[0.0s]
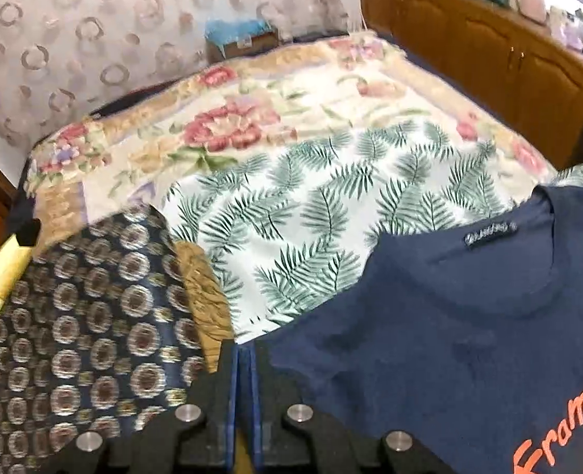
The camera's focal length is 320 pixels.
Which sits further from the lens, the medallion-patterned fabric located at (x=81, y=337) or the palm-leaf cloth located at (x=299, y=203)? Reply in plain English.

I'd go with the palm-leaf cloth.

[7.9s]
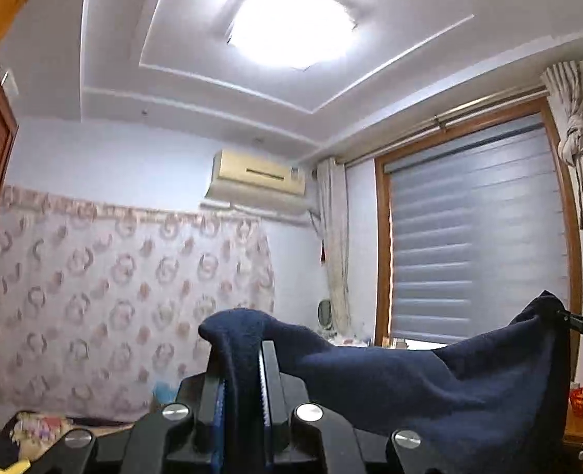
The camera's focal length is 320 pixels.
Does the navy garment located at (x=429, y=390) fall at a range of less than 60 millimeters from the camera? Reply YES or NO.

NO

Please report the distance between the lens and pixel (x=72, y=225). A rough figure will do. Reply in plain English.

That's 1821 millimeters.

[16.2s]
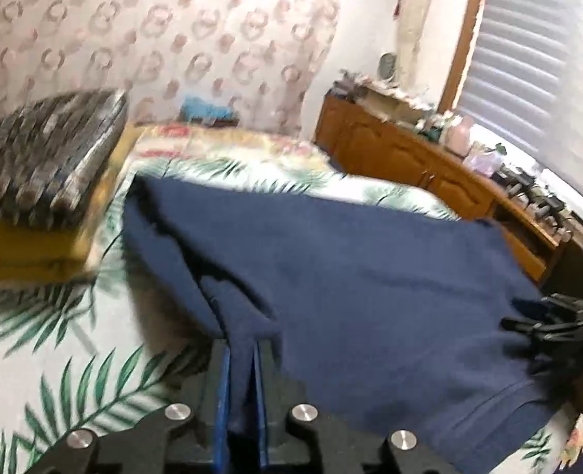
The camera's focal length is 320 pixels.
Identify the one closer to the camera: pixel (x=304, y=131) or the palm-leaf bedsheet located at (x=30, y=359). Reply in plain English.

The palm-leaf bedsheet located at (x=30, y=359), I think.

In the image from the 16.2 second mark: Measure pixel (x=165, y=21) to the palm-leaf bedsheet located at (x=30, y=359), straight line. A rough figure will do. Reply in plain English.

approx 2059 millimeters

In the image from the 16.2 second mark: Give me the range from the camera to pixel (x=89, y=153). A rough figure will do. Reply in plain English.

Pixel (x=89, y=153) sits about 188 millimeters away.

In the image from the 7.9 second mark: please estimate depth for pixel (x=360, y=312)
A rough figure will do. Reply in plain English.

2473 millimeters from the camera.

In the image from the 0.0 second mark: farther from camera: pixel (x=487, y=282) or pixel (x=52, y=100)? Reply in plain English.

Pixel (x=52, y=100) lies farther out.

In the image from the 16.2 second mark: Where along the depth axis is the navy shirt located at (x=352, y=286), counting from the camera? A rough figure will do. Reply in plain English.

Depth: 260 millimeters.

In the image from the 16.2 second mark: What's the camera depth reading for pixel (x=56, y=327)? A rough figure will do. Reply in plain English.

It's roughly 151 millimeters from the lens.

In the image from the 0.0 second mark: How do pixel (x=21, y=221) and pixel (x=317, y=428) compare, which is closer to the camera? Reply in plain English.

It's pixel (x=317, y=428).

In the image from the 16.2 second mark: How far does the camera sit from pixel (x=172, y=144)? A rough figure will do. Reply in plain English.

It's about 1176 millimeters away.

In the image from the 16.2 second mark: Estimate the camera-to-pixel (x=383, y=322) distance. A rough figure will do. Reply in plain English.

Close to 238 millimeters.

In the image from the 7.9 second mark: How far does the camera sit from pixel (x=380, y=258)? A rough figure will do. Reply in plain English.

Its depth is about 2399 millimeters.

